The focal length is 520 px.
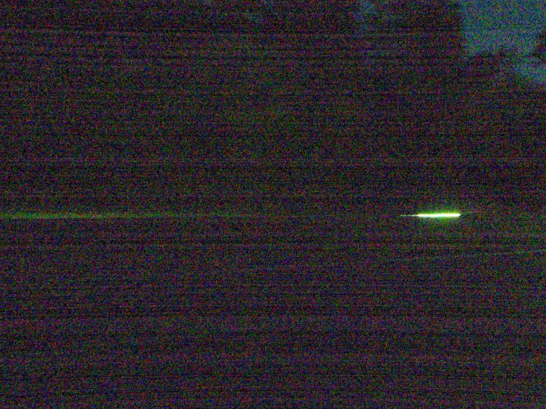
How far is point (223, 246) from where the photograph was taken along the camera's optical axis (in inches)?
421

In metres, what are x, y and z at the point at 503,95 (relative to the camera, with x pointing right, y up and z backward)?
(20.08, 9.13, -44.25)

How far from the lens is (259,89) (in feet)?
111

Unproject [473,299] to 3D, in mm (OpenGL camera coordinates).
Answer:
(2878, -1309, -7354)

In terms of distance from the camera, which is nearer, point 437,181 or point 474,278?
point 474,278

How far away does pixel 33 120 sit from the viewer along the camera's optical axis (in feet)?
101

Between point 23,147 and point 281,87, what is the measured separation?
16.3 metres

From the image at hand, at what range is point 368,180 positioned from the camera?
41.1 m

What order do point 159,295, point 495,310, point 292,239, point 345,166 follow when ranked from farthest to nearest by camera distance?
point 345,166 > point 292,239 > point 159,295 > point 495,310

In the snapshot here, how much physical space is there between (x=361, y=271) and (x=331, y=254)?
2.04 m

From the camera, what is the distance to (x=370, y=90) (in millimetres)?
57459

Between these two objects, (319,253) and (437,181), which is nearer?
(319,253)

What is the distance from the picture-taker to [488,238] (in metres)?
14.5

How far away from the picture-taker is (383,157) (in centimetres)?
4003

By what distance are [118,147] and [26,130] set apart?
5438 millimetres

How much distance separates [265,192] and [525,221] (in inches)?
940

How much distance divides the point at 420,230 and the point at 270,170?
2564 centimetres

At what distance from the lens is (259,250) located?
11.0 metres

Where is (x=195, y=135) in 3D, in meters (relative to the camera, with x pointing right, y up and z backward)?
(-5.95, 5.15, -40.04)

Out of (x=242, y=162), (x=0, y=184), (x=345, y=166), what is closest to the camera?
(x=0, y=184)

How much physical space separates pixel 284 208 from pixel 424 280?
1101 inches

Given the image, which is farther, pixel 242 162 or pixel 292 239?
pixel 242 162

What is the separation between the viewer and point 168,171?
33.7m
